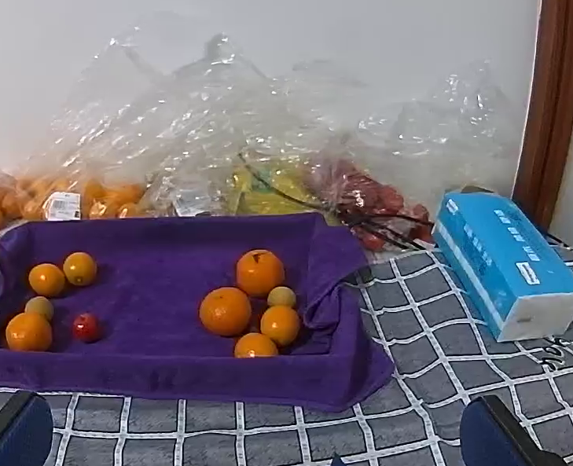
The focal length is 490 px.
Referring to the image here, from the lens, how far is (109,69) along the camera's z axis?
491 millimetres

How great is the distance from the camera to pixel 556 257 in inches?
15.64

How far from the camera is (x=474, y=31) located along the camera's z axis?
1.911ft

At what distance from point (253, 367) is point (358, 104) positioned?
40.1 cm

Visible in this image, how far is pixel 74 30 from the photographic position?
0.531 m

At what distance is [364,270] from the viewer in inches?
18.51

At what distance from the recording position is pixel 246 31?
56.2 centimetres

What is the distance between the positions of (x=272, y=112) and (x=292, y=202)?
10.0cm

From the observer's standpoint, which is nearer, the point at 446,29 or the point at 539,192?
the point at 446,29

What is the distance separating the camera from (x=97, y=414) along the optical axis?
12.53 inches

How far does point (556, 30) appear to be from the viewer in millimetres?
549

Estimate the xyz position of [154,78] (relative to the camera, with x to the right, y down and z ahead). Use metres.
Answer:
(-0.148, -0.178, 0.519)

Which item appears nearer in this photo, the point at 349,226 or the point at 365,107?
the point at 349,226

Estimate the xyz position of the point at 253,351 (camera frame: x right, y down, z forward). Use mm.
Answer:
(-24, 86, 347)

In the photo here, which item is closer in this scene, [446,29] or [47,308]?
[47,308]

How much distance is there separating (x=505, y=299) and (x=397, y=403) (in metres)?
0.127

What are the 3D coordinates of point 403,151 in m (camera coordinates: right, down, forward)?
(0.141, -0.098, 0.566)

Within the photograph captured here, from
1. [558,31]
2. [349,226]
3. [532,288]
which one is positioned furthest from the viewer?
[558,31]

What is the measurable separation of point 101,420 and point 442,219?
36.6cm

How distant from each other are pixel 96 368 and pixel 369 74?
0.481 metres

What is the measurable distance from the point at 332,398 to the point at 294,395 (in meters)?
0.027

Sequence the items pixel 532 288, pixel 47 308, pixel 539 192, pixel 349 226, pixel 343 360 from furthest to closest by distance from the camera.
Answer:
pixel 539 192, pixel 349 226, pixel 47 308, pixel 532 288, pixel 343 360

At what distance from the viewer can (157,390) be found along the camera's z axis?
332 millimetres
